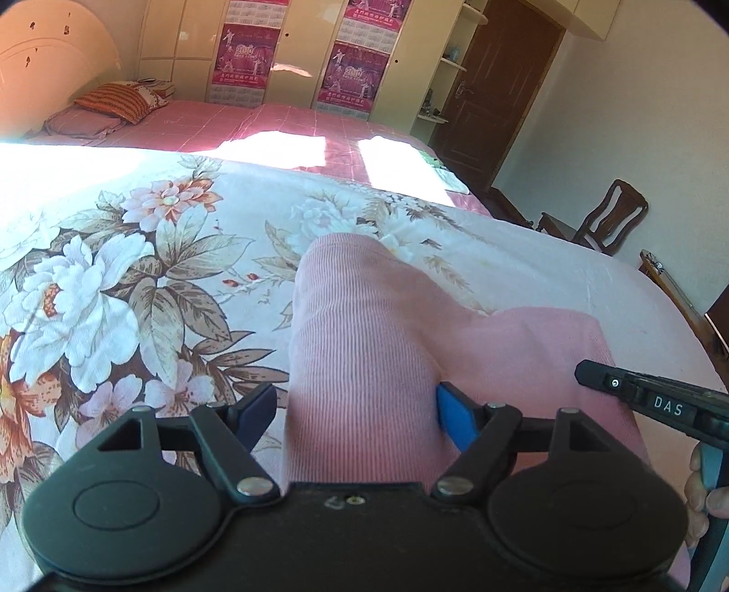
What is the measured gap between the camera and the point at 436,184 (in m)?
1.182

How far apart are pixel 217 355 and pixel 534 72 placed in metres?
3.528

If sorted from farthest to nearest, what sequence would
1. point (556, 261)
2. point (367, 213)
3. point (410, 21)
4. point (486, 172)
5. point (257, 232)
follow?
point (486, 172)
point (410, 21)
point (556, 261)
point (367, 213)
point (257, 232)

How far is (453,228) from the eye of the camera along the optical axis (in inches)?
14.36

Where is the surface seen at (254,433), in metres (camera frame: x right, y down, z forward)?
(-0.037, 0.044, 0.113)

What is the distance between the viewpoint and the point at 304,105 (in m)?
2.009

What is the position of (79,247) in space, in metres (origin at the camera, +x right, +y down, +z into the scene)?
(-0.217, -0.049, 0.197)

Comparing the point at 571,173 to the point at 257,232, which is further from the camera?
the point at 571,173

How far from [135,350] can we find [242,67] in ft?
7.671

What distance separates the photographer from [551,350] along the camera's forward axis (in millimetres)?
209

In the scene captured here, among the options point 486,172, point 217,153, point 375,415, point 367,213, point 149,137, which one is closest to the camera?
point 375,415

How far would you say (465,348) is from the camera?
0.200 meters

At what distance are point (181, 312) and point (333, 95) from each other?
7.606 ft

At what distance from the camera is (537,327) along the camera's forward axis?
224 mm

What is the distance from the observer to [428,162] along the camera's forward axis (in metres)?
1.330

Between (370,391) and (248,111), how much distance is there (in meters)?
1.788

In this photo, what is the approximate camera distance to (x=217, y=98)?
6.041 ft

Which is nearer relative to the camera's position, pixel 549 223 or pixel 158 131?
pixel 158 131

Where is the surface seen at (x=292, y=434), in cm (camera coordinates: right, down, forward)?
(-2.5, 4.9, 12.6)

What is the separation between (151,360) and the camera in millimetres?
165

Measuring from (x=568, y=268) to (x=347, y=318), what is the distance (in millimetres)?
406

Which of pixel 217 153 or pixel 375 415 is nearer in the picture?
pixel 375 415

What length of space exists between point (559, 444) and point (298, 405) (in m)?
0.098
